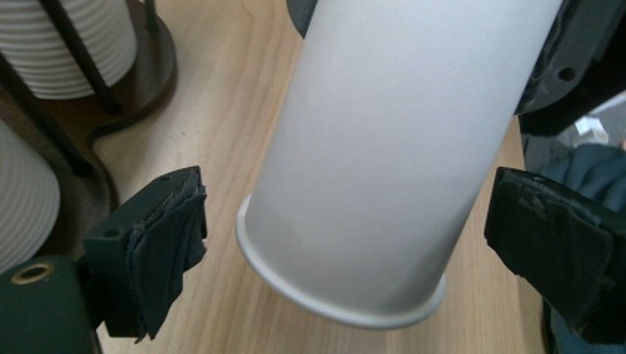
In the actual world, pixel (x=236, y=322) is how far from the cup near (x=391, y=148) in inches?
They're about 5.5 in apart.

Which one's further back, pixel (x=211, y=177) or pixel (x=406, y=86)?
I think pixel (x=211, y=177).

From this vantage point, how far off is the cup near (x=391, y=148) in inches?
Approximately 2.4 in.

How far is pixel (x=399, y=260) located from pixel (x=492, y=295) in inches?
Just about 7.1 in.

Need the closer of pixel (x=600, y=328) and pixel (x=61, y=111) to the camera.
Pixel (x=600, y=328) is nearer the lens.

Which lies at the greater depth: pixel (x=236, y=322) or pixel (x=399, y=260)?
Pixel (x=236, y=322) is more distant.

